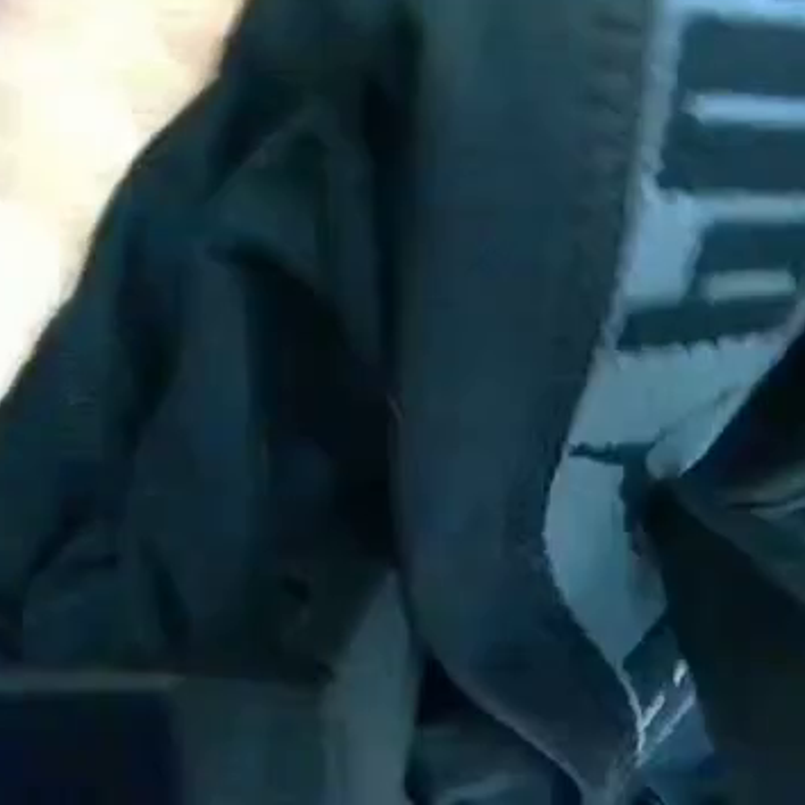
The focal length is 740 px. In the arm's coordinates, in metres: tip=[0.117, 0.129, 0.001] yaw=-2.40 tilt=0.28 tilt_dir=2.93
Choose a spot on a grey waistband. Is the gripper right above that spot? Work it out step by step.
Grey waistband: pixel (599, 521)
Going straight down, the gripper lands at: (562, 522)
Error right in the image ≈ 0.002 m
Error up in the image ≈ 0.012 m
Image right, in the arm's axes = (cos(yaw), sin(yaw)) = (cos(-2.40), sin(-2.40)) = (-0.737, -0.675)
Image up, in the arm's axes = (-sin(yaw), cos(yaw)) = (0.675, -0.737)
Move = error right × image right + error up × image up = 0.002 × (-0.737, -0.675) + 0.012 × (0.675, -0.737) = (0.007, -0.010) m
New position = tip + move = (0.117, 0.129) + (0.007, -0.010) = (0.124, 0.119) m
Distance to move = √(0.007² + (-0.010)²) = 0.012 m
Lined up (within 0.02 m)? 0.012 < 0.02, so yes
